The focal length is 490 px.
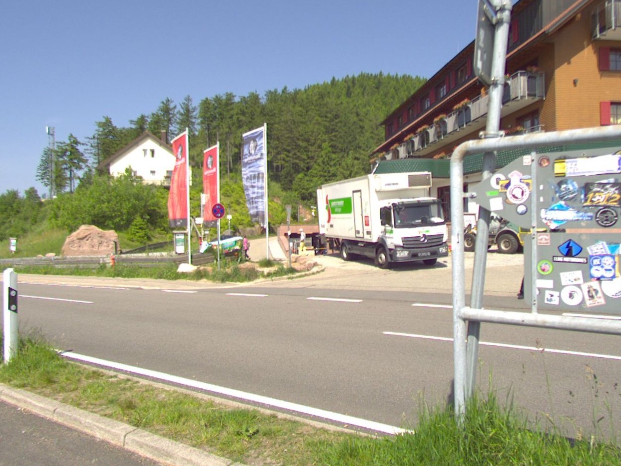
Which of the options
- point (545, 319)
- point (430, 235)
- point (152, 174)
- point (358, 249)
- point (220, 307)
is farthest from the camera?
point (152, 174)

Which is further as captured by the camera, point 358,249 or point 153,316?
point 358,249

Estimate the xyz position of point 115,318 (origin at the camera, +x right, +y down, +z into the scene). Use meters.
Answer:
(-3.92, 1.67, 10.01)

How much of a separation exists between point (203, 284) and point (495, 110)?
685 inches

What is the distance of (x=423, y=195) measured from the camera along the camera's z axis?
20121 millimetres

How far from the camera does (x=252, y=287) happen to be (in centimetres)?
1760

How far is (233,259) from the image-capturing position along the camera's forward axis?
22.4 m

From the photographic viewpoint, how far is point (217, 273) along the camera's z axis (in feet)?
61.3

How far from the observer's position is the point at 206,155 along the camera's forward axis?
25665 millimetres

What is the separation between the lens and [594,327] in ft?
25.8

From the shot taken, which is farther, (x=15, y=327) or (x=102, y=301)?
(x=102, y=301)

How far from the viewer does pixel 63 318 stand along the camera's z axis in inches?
404

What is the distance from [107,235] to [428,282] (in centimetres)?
2757

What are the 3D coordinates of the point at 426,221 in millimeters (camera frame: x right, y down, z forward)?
(4368, -427, 18405)

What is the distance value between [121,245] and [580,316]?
36.5 m

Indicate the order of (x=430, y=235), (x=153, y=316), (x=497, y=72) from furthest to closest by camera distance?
(x=430, y=235) → (x=153, y=316) → (x=497, y=72)

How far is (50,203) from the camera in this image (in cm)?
4966

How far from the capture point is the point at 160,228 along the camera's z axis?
152 feet

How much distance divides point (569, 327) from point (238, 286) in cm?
1212

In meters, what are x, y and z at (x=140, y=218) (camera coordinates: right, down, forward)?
(-16.43, -1.37, 48.18)

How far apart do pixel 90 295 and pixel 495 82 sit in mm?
16297

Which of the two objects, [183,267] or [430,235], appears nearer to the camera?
[430,235]

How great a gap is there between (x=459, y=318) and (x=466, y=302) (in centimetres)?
255
